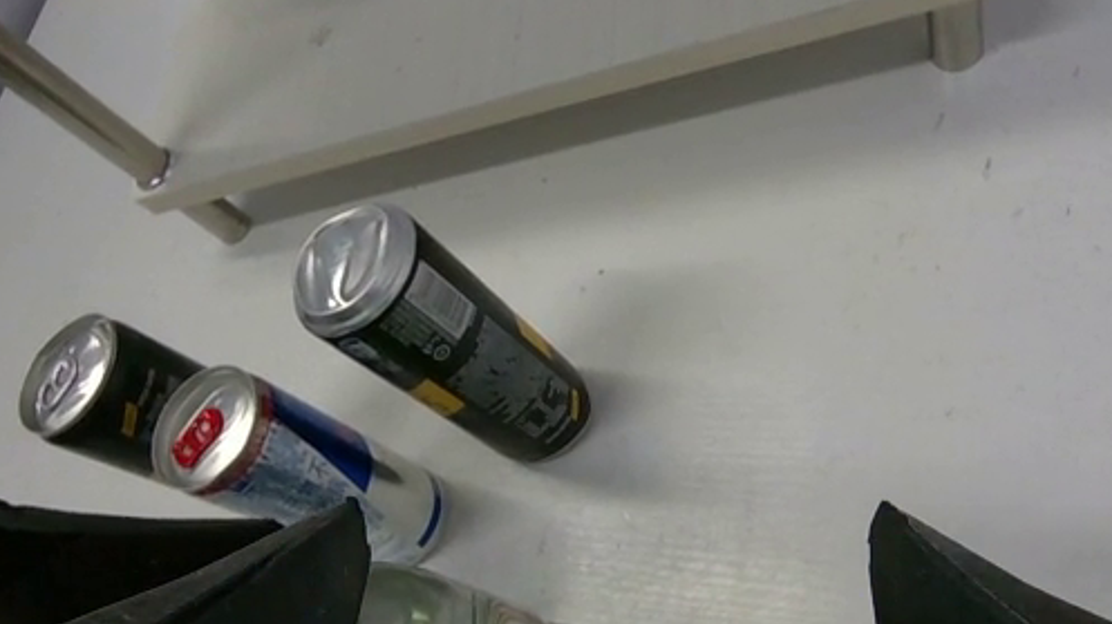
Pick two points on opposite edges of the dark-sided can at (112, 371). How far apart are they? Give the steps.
Actual span ≈ 5.4 cm
Endpoints: (76, 451), (132, 329)
Span in pixels = √((132 − 76)² + (451 − 329)²) = 134 px
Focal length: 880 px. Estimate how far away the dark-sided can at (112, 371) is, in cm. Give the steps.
Distance from the camera = focal length × actual span ÷ span in pixels = 880 × 5.4 ÷ 134 = 35.5 cm
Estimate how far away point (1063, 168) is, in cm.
38.7
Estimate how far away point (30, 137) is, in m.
0.74
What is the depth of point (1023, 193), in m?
0.39
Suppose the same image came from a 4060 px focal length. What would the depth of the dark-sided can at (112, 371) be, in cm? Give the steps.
Distance from the camera = focal length × actual span ÷ span in pixels = 4060 × 5.4 ÷ 134 = 163.6 cm
